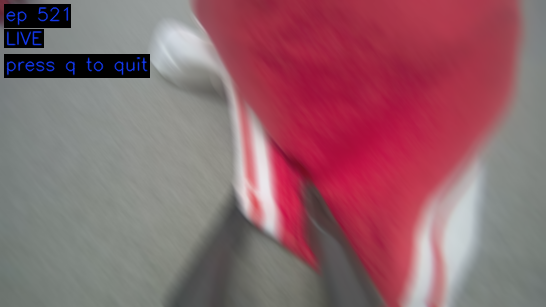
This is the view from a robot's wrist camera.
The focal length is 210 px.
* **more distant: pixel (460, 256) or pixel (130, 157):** pixel (130, 157)
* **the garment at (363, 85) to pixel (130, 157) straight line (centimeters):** 11.6
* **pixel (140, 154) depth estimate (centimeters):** 11.0
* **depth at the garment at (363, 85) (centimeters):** 8.0
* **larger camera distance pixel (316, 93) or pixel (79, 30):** pixel (79, 30)
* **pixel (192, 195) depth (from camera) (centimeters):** 9.6
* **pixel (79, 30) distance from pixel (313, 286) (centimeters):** 31.6
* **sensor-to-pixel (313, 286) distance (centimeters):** 7.5
